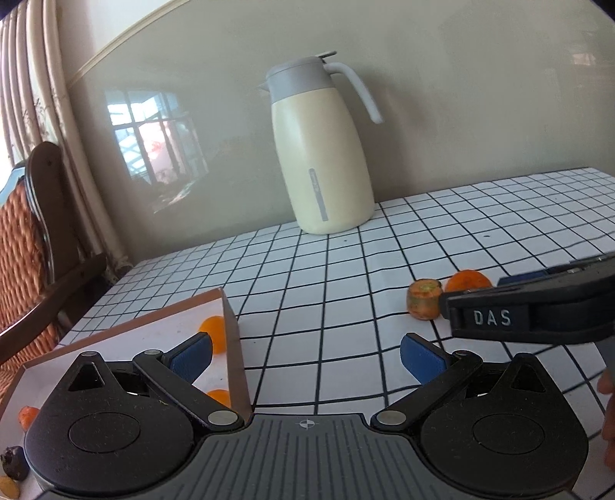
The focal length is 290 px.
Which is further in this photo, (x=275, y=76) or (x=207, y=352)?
(x=275, y=76)

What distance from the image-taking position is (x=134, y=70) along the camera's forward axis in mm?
442

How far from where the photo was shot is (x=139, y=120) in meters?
0.498

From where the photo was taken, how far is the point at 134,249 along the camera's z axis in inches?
25.53

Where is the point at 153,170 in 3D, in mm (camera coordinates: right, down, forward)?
(-346, -216, 552)

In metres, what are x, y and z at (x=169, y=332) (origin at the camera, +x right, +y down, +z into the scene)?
(-0.140, 0.066, 0.263)

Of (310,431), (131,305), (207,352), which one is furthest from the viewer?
(131,305)

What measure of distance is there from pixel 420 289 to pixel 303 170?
253 mm

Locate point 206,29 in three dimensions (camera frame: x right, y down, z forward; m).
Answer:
(-0.202, -0.475, 0.400)

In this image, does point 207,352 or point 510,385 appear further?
point 207,352

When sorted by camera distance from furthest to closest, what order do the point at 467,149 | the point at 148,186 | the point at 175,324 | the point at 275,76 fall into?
the point at 148,186, the point at 467,149, the point at 275,76, the point at 175,324

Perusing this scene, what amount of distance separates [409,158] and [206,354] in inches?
19.88

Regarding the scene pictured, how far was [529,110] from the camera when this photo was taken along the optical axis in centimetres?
40.1

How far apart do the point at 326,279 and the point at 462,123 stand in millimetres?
419

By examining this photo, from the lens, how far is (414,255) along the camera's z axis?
31.5 cm

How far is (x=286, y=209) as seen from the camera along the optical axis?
0.565 meters

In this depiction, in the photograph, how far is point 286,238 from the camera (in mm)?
472

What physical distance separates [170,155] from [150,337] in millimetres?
435

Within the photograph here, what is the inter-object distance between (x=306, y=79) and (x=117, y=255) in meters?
0.605

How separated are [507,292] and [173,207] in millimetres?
641

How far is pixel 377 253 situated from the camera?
34.5 cm

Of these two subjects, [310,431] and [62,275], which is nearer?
[310,431]

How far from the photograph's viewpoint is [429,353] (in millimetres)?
106
